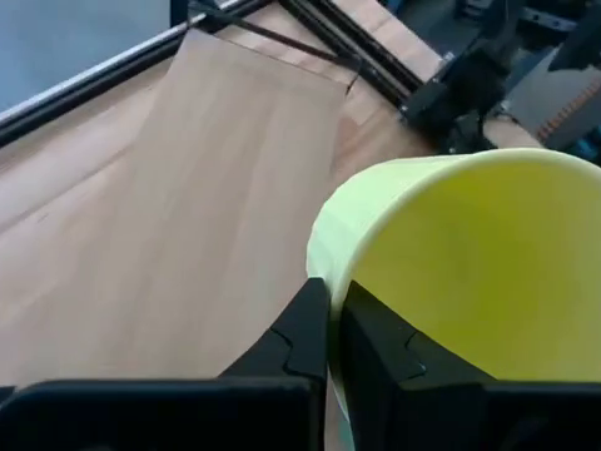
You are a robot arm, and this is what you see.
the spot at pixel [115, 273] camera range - 13 inches.
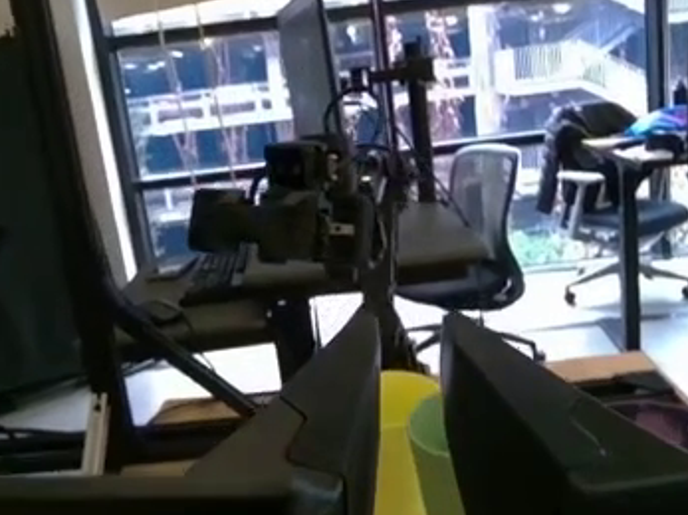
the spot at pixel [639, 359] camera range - 39 inches.
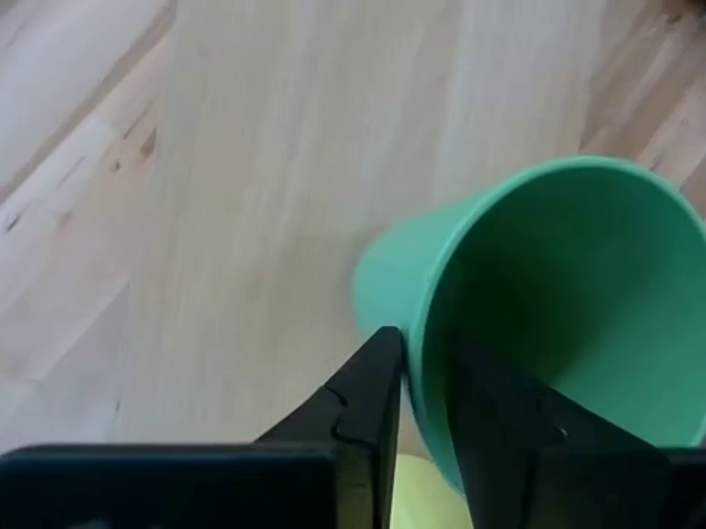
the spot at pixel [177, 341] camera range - 8 inches.
